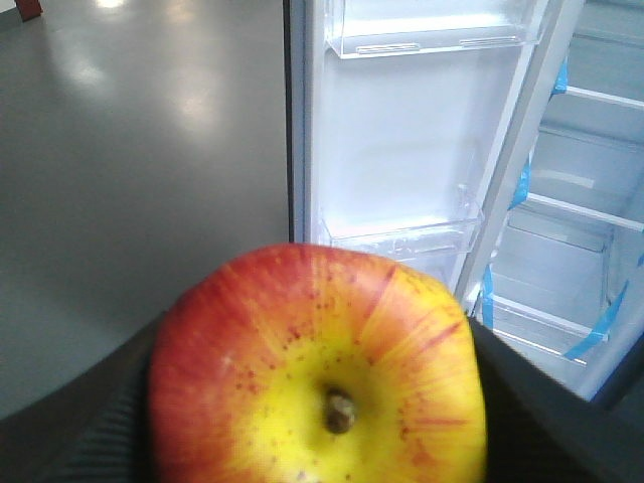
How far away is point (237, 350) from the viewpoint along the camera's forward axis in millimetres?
87

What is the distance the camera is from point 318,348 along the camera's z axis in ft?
0.295

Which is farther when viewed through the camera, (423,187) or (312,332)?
(423,187)

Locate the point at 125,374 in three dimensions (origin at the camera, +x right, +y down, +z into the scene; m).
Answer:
(-0.033, 0.025, 0.084)

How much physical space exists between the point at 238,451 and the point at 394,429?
27 millimetres

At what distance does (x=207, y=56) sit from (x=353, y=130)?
2.584 m

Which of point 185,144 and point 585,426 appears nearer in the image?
point 585,426

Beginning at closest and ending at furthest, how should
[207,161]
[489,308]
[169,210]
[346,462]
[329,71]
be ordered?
1. [346,462]
2. [329,71]
3. [489,308]
4. [169,210]
5. [207,161]

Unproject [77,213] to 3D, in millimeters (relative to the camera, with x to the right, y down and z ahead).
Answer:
(-956, -46, 1973)

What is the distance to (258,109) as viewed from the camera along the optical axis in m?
2.604

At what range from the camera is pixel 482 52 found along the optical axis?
70.3 centimetres

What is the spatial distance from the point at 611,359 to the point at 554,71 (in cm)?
73.0

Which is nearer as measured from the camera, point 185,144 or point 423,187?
point 423,187

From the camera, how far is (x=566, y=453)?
0.218 ft

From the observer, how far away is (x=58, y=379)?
4.712ft

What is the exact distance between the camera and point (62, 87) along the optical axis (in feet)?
8.986

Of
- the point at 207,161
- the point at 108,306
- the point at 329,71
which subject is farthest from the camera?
the point at 207,161

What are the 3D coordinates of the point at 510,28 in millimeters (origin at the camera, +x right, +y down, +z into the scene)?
(250, -259, 657)

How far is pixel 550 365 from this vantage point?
1284mm

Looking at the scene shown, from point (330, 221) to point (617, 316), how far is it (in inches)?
29.45

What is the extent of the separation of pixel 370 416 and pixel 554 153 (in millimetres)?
1426

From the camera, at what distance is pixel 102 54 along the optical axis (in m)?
3.062

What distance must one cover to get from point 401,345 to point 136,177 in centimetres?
222.3
